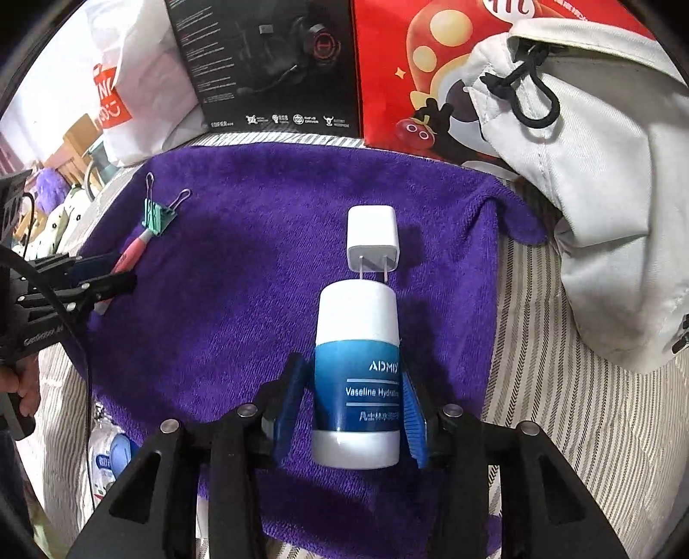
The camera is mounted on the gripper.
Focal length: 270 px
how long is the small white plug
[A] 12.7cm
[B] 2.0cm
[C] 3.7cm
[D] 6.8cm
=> [C] 3.7cm
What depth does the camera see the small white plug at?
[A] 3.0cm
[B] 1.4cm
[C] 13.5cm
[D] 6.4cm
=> [C] 13.5cm
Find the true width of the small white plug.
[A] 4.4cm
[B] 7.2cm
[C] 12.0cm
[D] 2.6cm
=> [D] 2.6cm
